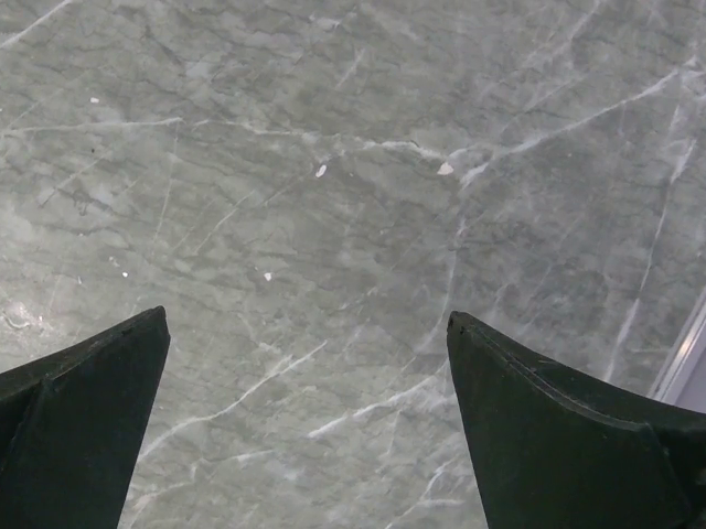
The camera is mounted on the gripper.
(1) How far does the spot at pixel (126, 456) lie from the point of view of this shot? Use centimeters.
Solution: 11.7cm
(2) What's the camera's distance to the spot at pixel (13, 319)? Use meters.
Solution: 0.248m
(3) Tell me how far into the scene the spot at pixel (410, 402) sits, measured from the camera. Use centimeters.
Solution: 29.6cm
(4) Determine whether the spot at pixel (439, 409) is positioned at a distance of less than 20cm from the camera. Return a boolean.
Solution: false
